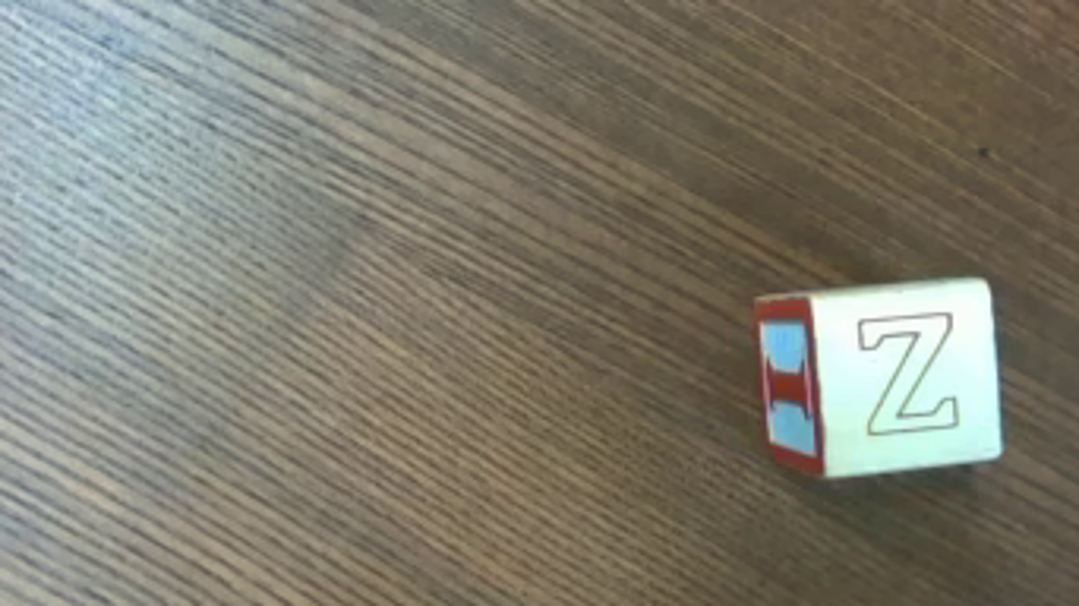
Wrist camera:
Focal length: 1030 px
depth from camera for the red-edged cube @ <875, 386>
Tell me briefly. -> Around 16 centimeters.
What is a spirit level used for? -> It is used to check whether a surface is perfectly horizontal or vertical.
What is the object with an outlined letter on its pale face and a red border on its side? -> It is a toy alphabet block.
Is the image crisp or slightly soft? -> Slightly soft and blurry
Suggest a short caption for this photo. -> A letter block on a wood-grain surface
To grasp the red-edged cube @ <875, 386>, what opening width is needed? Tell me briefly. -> 4 centimeters
